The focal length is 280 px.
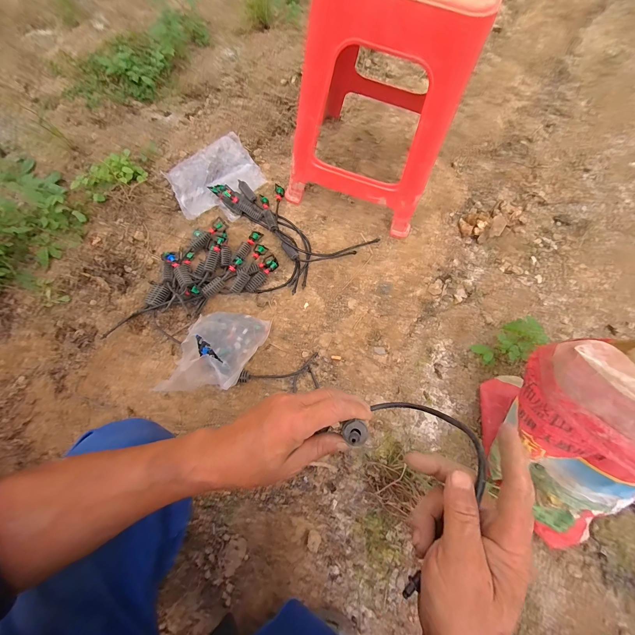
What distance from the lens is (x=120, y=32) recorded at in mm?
1008

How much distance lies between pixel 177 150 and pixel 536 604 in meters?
1.39

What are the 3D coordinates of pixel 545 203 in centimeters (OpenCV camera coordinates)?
(71.4, -35.7, 86.5)

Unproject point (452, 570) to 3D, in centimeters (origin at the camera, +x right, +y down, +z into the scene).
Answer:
(8.7, 16.3, 17.8)

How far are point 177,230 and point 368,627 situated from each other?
99.7 centimetres

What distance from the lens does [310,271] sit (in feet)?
2.44

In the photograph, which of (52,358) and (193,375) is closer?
(193,375)

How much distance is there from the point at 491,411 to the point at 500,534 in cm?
52.7

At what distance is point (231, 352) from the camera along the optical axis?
0.65 meters

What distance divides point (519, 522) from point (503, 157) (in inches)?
43.55

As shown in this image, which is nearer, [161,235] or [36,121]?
[161,235]

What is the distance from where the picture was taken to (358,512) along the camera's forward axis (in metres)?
0.60

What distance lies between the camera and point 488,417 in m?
0.64

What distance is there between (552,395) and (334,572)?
52.7 cm

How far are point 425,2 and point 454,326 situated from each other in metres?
0.61

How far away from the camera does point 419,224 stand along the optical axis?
0.81 meters

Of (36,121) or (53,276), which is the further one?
(36,121)

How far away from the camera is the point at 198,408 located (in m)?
0.63

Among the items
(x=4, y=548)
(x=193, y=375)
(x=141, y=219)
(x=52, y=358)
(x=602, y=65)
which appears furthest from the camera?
(x=602, y=65)

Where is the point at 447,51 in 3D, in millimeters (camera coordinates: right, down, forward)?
(202, -415, 431)

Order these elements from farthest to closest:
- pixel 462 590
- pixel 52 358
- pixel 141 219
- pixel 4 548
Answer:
pixel 141 219 > pixel 52 358 > pixel 4 548 > pixel 462 590

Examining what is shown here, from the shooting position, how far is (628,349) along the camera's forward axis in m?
0.46

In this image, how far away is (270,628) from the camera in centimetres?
47.0
